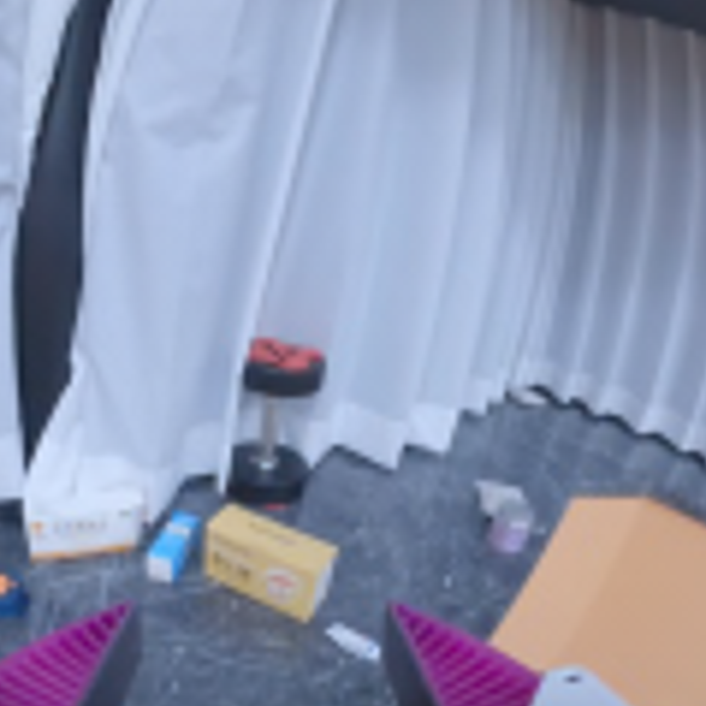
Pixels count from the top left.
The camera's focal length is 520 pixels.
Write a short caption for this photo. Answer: A gripper with magenta fingers faces small boxes and an upright dumbbell on a grey floor beside white curtains.
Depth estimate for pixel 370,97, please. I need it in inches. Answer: Approximately 31 inches
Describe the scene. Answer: A gripper with two magenta, ridged fingers is over a dark grey floor scattered with small items, including a yellow box, a blue and white box and a white box. A black and red dumbbell stands on end in front of long white curtains. A large tan, cardboard-like object is on the right.
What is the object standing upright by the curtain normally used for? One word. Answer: Exercise
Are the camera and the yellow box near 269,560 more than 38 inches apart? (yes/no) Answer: No
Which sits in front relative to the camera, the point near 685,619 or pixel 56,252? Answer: Pixel 56,252
